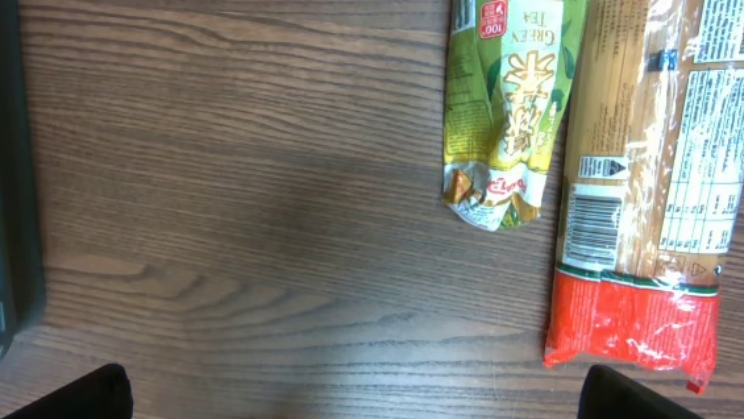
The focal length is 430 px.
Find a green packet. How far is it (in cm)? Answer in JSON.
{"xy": [514, 41], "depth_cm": 18.7}
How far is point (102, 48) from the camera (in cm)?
26.5
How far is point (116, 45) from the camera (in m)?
0.263
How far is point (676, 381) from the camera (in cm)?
26.3
